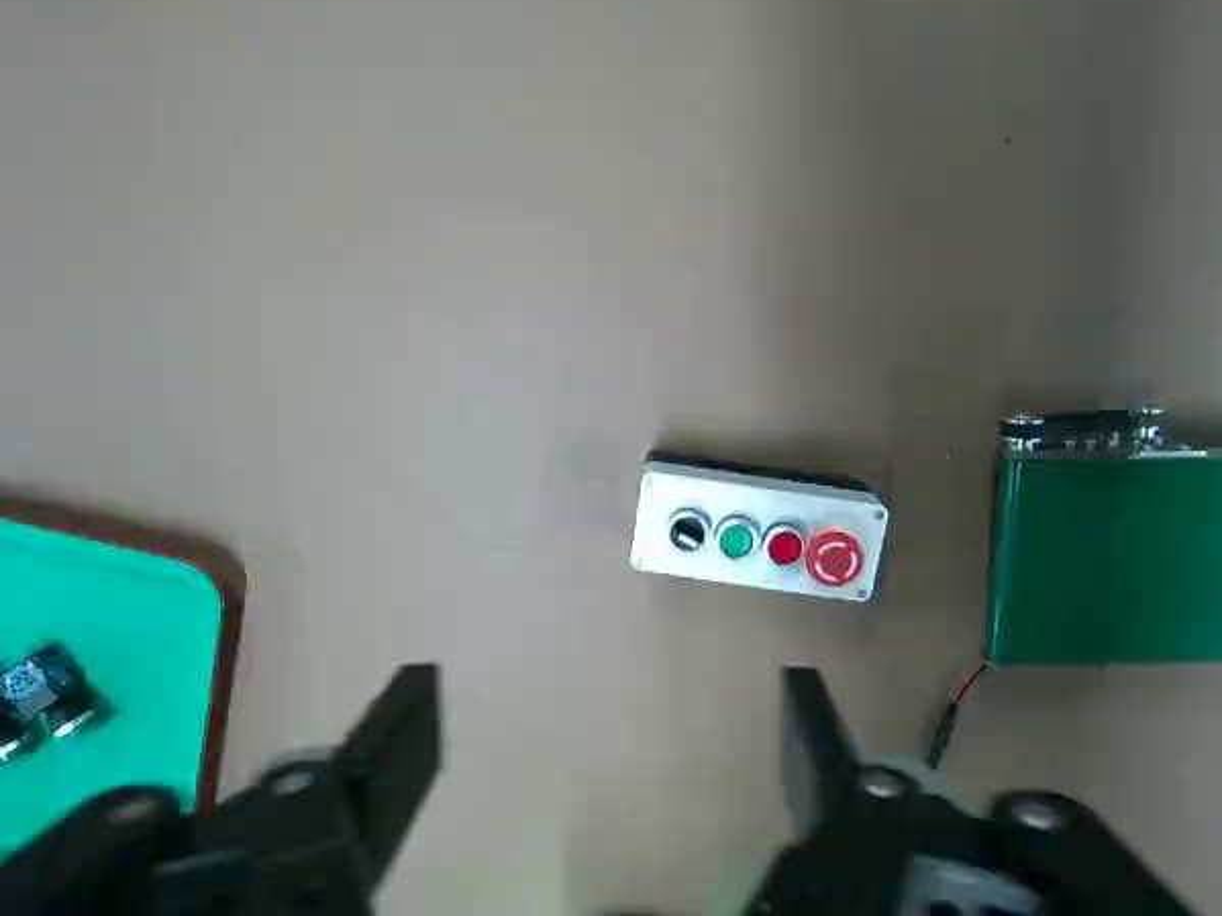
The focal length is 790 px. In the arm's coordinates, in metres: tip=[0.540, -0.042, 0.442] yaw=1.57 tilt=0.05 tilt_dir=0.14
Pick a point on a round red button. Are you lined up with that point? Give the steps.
Round red button: pixel (837, 557)
Spot straight below the gripper: (650, 400)
Gap right in the picture: about 0.124 m
Gap up in the picture: about -0.094 m
Picture right, in the arm's axes = (cos(yaw), sin(yaw)) = (cos(1.57), sin(1.57)) = (0.001, 1.000)
Picture up, in the arm's axes = (-sin(yaw), cos(yaw)) = (-1.000, 0.001)
Move = gap right * picture right + gap up * picture up = 0.124 * (0.001, 1.000) + (-0.094) * (-1.000, 0.001) = (0.094, 0.124) m
New position = tip + move = (0.540, -0.042) + (0.094, 0.124) = (0.634, 0.082) m
Length of the move = sqrt(0.094^2 + 0.124^2) = 0.156 m
Lined up (within 0.02 m)? 0.156 >= 0.02, so no
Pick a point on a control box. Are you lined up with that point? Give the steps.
Control box: pixel (723, 523)
Spot straight below the gripper: (650, 400)
Gap right in the picture: about 0.049 m
Gap up in the picture: about -0.074 m
Picture right, in the arm's axes = (cos(yaw), sin(yaw)) = (cos(1.57), sin(1.57)) = (0.001, 1.000)
Picture up, in the arm's axes = (-sin(yaw), cos(yaw)) = (-1.000, 0.001)
Move = gap right * picture right + gap up * picture up = 0.049 * (0.001, 1.000) + (-0.074) * (-1.000, 0.001) = (0.074, 0.049) m
New position = tip + move = (0.540, -0.042) + (0.074, 0.049) = (0.614, 0.007) m
Length of the move = sqrt(0.074^2 + 0.049^2) = 0.089 m
Lined up (within 0.02 m)? 0.089 >= 0.02, so no
